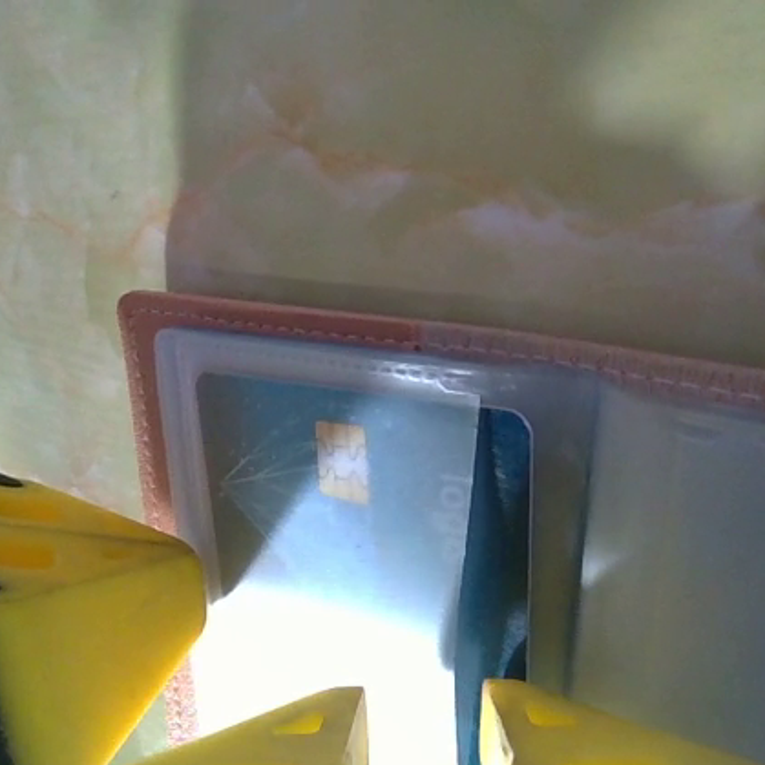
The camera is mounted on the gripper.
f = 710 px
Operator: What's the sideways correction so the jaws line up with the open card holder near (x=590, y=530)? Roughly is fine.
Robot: Estimate: 2 cm right.
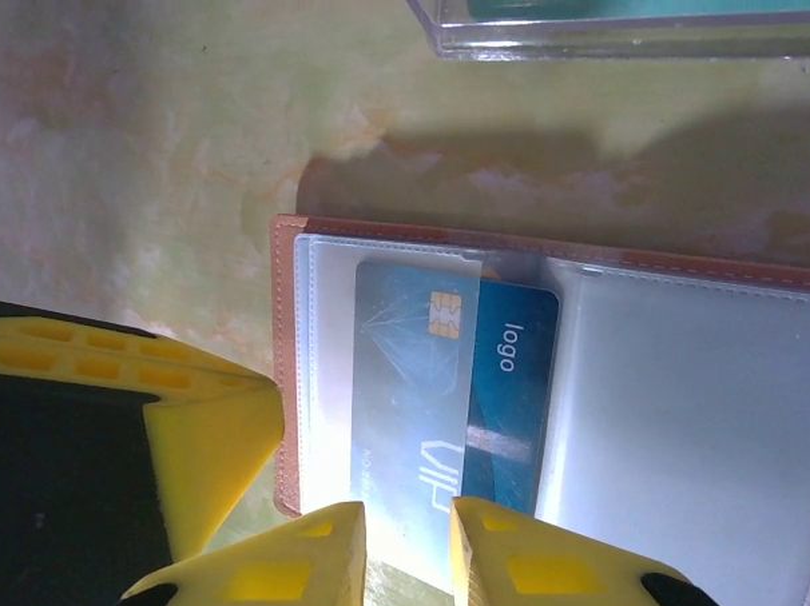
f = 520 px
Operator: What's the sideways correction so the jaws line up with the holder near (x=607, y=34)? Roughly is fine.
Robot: Estimate: 4 cm right.
